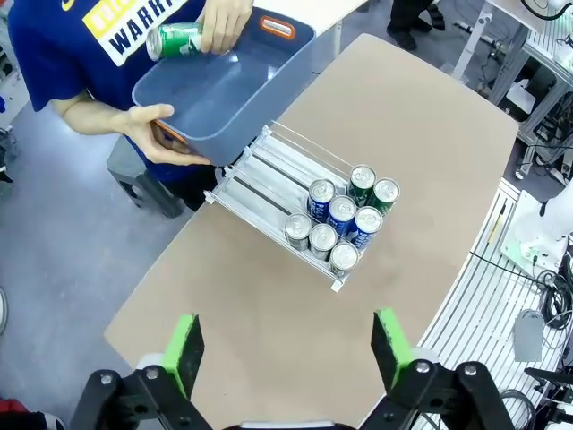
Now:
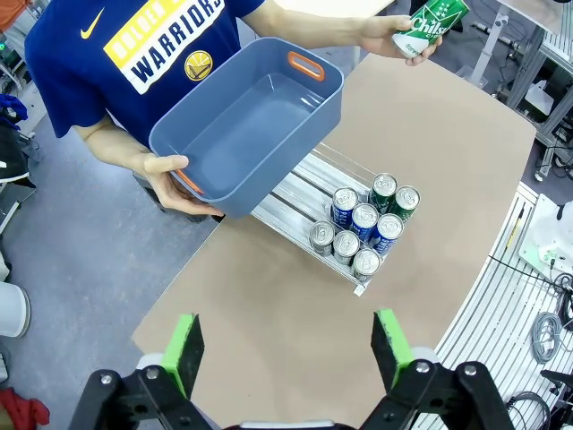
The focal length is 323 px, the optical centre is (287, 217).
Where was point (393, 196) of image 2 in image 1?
[371, 189]
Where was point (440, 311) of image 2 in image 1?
[421, 307]
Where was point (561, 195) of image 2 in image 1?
[542, 193]
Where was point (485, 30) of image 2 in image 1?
[468, 28]
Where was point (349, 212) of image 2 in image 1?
[326, 205]
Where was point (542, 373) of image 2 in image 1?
[525, 370]
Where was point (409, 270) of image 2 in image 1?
[388, 266]
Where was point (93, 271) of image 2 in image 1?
[68, 268]
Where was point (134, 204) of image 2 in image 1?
[110, 199]
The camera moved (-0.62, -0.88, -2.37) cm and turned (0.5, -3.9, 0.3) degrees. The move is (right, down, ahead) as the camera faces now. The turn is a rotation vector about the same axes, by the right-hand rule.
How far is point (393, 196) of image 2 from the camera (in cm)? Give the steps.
Match in image 1: (371, 189)
Lens distortion: small
Corrected for the turn = (371, 189) rotated by (-0.5, 3.9, -0.3) degrees = (395, 191)
Shift in y = 191 - 196 = -5 px, too small to triangulate
Depth ≈ 62.7 cm
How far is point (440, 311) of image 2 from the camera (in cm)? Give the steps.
Match in image 1: (421, 307)
Lens distortion: too large to triangulate
Depth ≈ 66.2 cm
